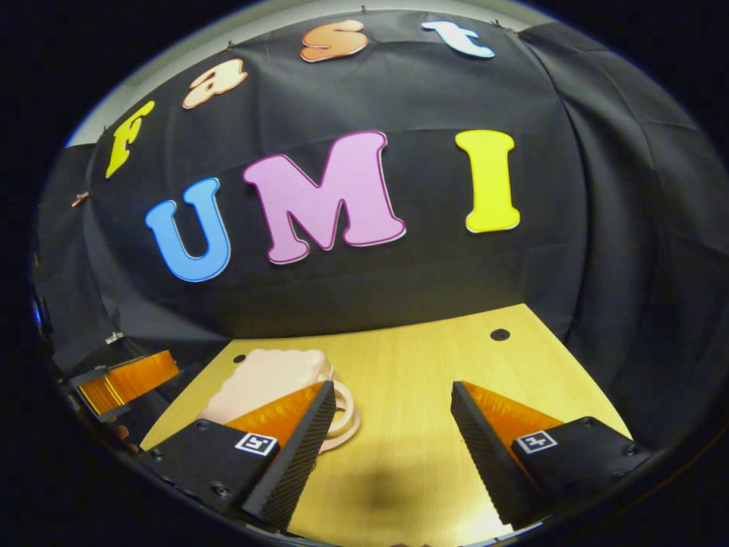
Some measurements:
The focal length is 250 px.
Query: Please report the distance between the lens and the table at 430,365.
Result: 55 centimetres
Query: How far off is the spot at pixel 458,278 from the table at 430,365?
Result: 27 centimetres
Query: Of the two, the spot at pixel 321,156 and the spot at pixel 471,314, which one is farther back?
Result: The spot at pixel 471,314
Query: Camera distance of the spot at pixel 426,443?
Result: 33 centimetres
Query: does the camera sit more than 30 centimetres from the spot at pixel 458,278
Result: Yes
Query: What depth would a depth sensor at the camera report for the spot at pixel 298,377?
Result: 40 centimetres
